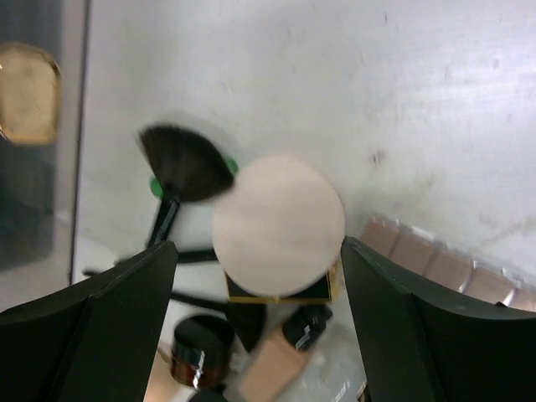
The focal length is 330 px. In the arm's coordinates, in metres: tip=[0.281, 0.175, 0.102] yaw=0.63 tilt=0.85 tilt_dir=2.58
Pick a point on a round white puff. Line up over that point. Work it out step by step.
Round white puff: at (278, 225)
Spot straight below the gripper: (293, 228)
Offset right in the picture ≈ -0.010 m
Offset up in the picture ≈ 0.001 m
Picture right, in the arm's axes = (cos(yaw), sin(yaw)) = (cos(0.63), sin(0.63)) = (0.808, 0.589)
Picture up, in the arm's axes = (-sin(yaw), cos(yaw)) = (-0.589, 0.808)
Move = offset right · picture right + offset up · picture up = -0.010 · (0.808, 0.589) + 0.001 · (-0.589, 0.808) = (-0.009, -0.005) m
New position = tip + move = (0.281, 0.175) + (-0.009, -0.005) = (0.272, 0.170) m
Distance to move = √((-0.009)² + (-0.005)²) = 0.010 m
Lined up to begin with (within 0.02 m)? 0.010 < 0.02, so yes
